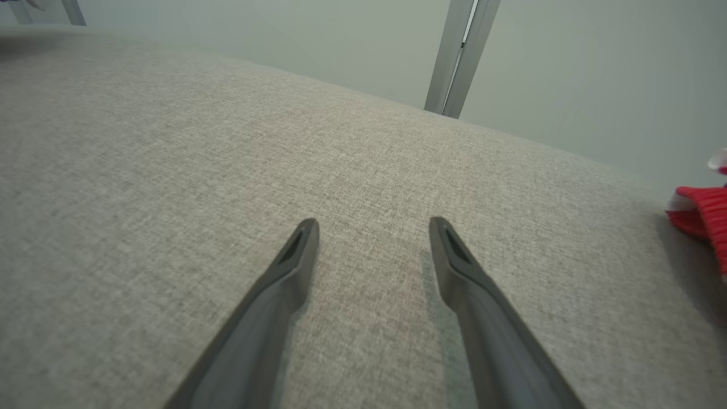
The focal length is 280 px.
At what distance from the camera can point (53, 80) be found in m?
0.179

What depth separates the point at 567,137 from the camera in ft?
1.545

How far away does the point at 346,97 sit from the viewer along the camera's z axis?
0.701 feet

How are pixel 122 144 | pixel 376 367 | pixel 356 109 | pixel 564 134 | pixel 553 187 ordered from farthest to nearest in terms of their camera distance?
1. pixel 564 134
2. pixel 356 109
3. pixel 553 187
4. pixel 122 144
5. pixel 376 367

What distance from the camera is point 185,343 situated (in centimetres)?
7.2

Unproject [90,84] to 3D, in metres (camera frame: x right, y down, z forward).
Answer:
(-0.182, -0.079, 0.178)

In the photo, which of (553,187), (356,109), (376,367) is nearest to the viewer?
(376,367)

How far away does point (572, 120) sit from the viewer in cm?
45.4

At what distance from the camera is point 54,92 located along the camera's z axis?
0.543 ft

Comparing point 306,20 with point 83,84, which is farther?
point 306,20

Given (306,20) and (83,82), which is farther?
(306,20)

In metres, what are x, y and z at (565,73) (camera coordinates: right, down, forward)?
(0.309, -0.197, 0.419)

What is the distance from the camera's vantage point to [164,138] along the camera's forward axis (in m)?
0.138

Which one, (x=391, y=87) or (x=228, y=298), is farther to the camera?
(x=391, y=87)

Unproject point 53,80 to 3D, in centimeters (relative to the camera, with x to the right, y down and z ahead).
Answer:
(-21.1, -8.3, 17.9)

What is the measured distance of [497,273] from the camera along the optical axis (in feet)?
0.340

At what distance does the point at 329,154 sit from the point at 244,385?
111 millimetres

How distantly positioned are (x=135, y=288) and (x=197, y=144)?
0.265 ft

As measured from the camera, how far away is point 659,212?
15.9cm

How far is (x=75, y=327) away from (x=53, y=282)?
20mm

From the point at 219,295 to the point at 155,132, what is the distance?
108 millimetres

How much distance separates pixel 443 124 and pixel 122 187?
18.8 cm

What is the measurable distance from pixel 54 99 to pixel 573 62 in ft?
1.894
